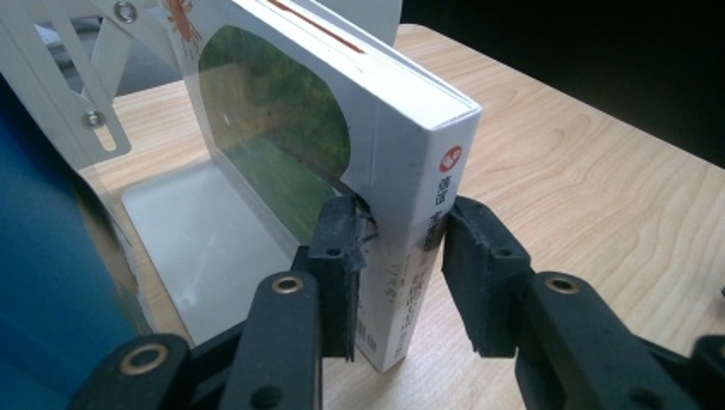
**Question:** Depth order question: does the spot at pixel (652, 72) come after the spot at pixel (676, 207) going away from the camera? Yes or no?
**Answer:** yes

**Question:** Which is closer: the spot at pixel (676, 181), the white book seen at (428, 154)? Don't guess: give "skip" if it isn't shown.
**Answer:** the white book seen at (428, 154)

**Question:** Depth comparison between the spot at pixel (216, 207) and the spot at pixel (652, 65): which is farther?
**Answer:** the spot at pixel (652, 65)

